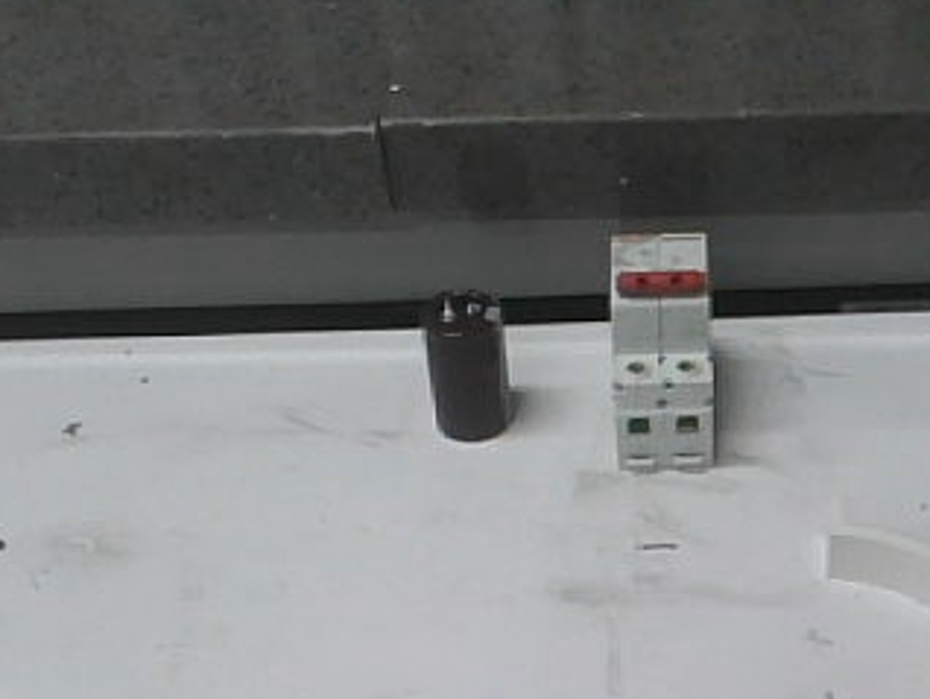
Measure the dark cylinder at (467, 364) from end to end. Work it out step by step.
Real size ~ 5.8 cm
Edge pixels: (459, 290), (476, 441)
Size in the image = sqrt((476 - 459)**2 + (441 - 290)**2) = 152 px
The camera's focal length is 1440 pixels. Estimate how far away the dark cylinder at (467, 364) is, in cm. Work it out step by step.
Depth = focal length * real size / size in the image = 1440 * 5.8 / 152 = 54.9 cm
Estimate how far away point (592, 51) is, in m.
0.571
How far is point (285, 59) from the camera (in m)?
0.575
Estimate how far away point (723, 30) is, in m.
0.580
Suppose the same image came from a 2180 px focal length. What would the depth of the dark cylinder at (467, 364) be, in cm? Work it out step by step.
Depth = focal length * real size / size in the image = 2180 * 5.8 / 152 = 83.2 cm
